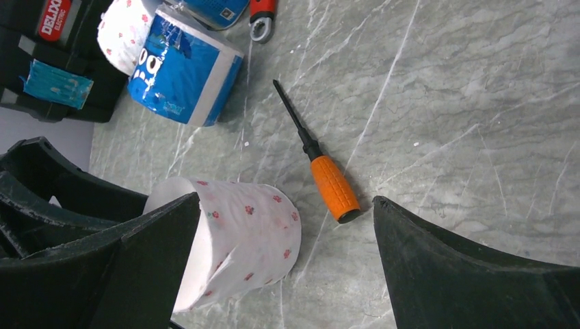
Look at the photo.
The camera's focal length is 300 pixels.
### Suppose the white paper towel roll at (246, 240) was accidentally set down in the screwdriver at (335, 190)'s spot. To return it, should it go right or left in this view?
Left.

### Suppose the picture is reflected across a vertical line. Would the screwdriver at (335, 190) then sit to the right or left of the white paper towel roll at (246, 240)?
Left.

